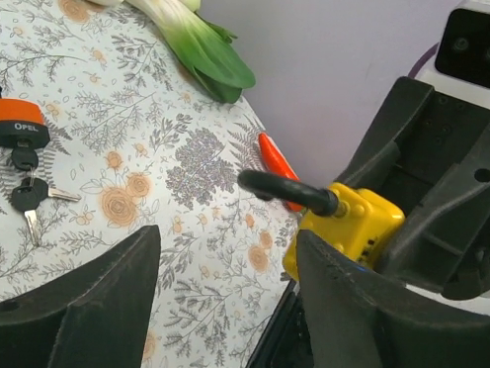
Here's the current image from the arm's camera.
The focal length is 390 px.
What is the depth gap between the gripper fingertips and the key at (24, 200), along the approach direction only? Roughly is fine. Approx. 12 cm.
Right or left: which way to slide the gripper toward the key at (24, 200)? Left.
